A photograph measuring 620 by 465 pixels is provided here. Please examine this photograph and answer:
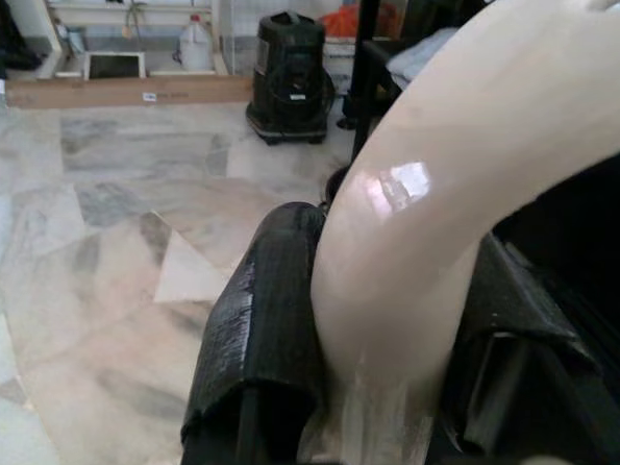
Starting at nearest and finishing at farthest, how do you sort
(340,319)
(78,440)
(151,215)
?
(340,319) → (78,440) → (151,215)

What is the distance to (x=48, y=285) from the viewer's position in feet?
3.362

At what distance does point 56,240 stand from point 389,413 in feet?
4.186

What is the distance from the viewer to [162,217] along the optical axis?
1.239 m

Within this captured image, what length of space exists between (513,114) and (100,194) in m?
1.401

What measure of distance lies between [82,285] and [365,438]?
3.685 feet

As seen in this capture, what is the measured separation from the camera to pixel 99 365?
892mm

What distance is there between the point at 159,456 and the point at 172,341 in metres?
0.235

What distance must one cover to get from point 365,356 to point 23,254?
126.8 cm

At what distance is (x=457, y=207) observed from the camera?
0.237ft

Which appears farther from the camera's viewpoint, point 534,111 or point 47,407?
point 47,407

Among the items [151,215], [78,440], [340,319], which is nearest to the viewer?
[340,319]

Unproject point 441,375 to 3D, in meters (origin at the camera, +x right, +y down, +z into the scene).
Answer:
(0.020, 0.022, 0.065)

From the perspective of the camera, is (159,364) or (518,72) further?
(159,364)

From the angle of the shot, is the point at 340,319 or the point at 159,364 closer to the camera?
the point at 340,319

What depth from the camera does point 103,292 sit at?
1024 millimetres

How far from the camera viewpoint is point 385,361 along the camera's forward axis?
0.061 m

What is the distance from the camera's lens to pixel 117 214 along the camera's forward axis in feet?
4.045

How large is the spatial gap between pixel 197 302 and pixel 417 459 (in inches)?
39.71

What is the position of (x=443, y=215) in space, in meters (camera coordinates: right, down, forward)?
(0.022, -0.003, 0.071)

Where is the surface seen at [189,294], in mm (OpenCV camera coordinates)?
(-297, 152, 1046)

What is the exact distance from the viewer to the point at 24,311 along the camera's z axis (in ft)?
3.170

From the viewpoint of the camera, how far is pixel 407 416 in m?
0.067
